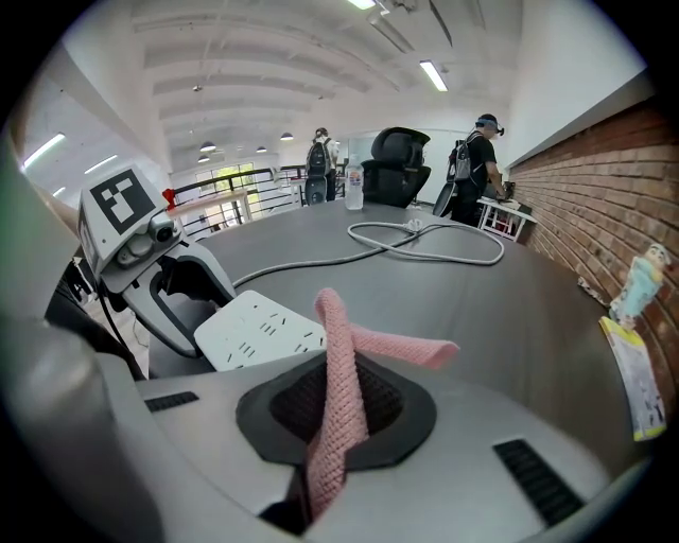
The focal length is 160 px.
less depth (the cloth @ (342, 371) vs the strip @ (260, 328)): The cloth.
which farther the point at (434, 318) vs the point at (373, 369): The point at (434, 318).
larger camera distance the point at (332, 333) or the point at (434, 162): The point at (434, 162).
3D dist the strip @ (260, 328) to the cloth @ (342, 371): 9.2 centimetres.
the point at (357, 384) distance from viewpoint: 7.5 centimetres.
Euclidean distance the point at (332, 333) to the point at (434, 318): 14.1 centimetres.
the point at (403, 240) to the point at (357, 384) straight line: 31.9 centimetres.
